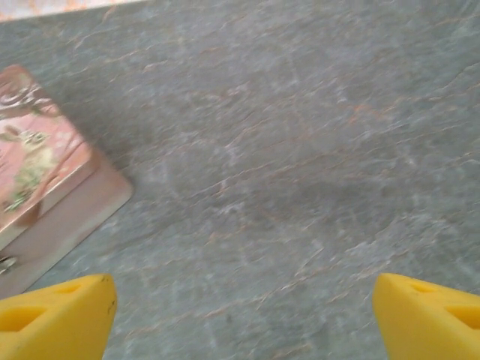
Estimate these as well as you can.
The box near (37,187) lies ahead of the gripper tips, along the gripper axis, by 0.144 m.
Aligning the TCP with the box near (37,187) requires a shift to the left.
